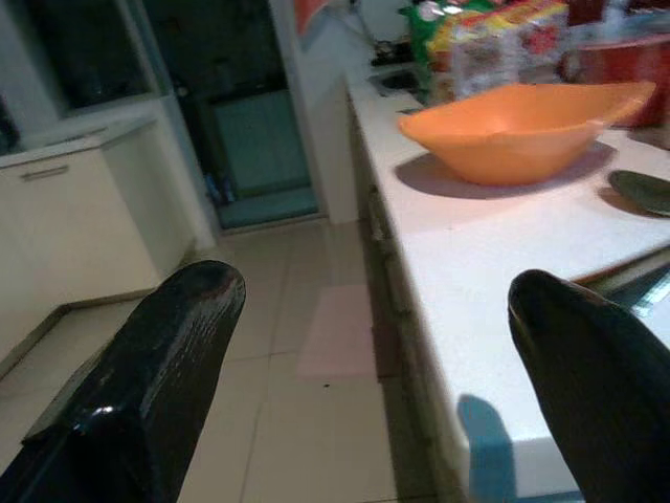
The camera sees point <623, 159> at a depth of 36.6 cm.
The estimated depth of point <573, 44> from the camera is 51.3 cm.
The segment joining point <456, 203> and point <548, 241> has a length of 9.7 cm.
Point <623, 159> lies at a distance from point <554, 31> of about 22.7 cm.
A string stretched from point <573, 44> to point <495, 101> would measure 14.5 cm.
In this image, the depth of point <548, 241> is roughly 27.6 cm.
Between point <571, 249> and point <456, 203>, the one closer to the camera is point <571, 249>.
